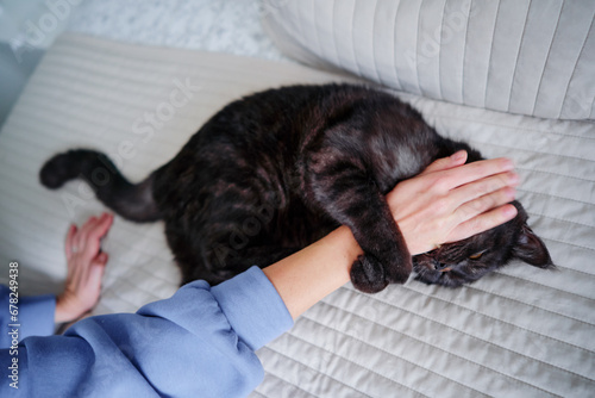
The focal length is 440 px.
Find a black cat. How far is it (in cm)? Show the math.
Pixel: (298, 188)
Edge pixels: (44, 167), (523, 210)
Span in the image = sqrt((523 - 44)^2 + (210 - 167)^2) = 481 px
Actual span ≈ 62.0 cm
Depth = focal length * actual span / span in the image = 440 * 62.0 / 481 = 56.7 cm
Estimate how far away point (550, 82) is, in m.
0.514
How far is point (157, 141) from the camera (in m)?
0.713
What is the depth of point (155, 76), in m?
0.768
